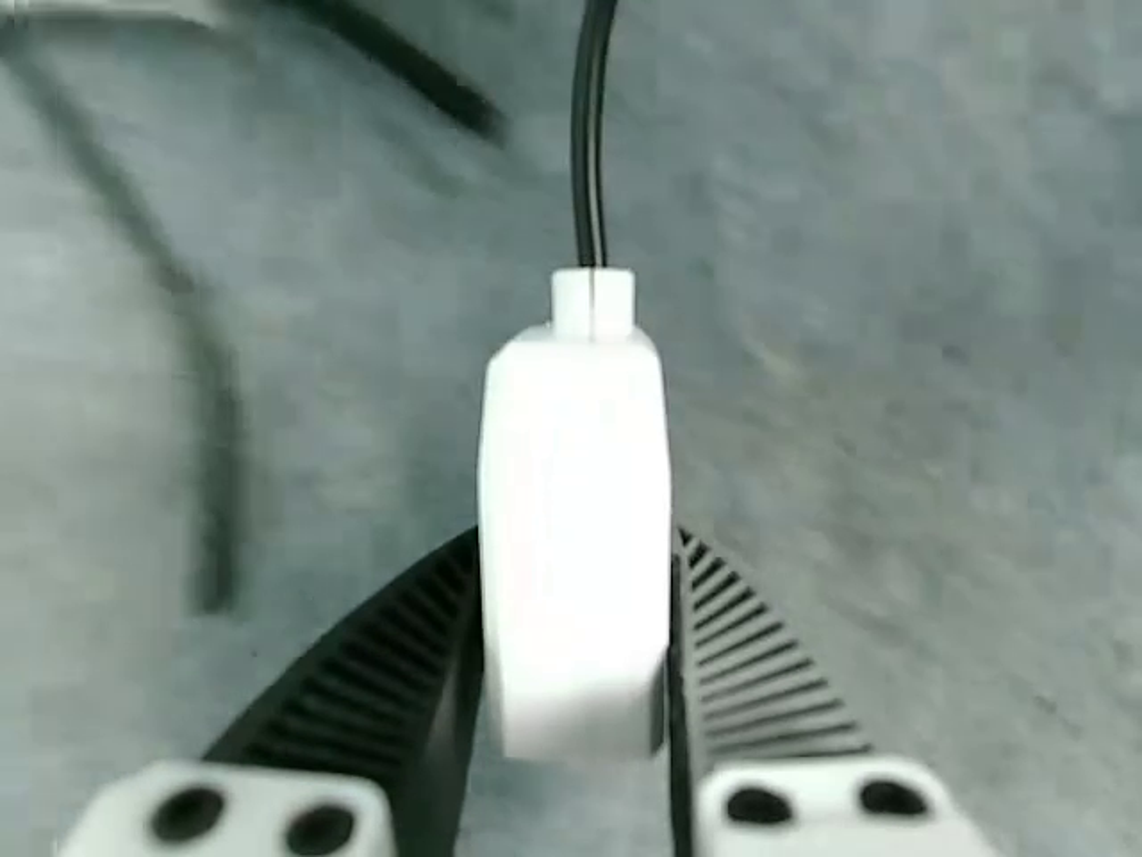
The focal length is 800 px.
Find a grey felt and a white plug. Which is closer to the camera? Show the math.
Grey felt: at (875, 200), depth ~ 12.6 cm
White plug: at (573, 432), depth ~ 10.1 cm
Compare the depths: 10.1 < 12.6
Closer: white plug
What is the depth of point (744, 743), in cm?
8.4
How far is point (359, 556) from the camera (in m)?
0.164
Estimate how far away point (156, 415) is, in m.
0.165
